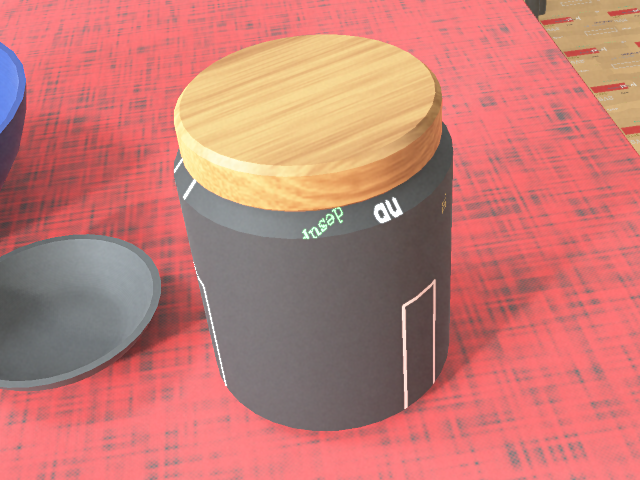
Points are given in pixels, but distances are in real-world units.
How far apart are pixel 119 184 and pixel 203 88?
16.8 cm

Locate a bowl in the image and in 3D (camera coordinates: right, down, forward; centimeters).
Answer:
[71,308], at (-9.8, 2.7, 34.3)

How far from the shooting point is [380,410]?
282 millimetres

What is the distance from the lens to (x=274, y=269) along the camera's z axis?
241mm

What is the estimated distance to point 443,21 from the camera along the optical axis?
520 mm

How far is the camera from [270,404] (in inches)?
11.12

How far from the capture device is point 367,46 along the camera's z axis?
0.27 m

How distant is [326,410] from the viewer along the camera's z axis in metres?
0.28

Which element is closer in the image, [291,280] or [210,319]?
[291,280]

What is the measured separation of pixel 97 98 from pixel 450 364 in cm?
27.1

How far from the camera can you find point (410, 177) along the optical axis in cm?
23.8

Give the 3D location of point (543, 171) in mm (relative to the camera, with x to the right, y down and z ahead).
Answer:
(102, -31, 395)

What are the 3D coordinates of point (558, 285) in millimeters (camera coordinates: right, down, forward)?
(93, 18, 337)

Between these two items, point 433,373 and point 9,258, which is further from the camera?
point 9,258

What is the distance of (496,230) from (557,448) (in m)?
0.11

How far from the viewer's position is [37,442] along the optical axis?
0.30m

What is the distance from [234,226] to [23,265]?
14.9cm

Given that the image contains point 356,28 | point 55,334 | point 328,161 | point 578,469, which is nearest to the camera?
point 328,161
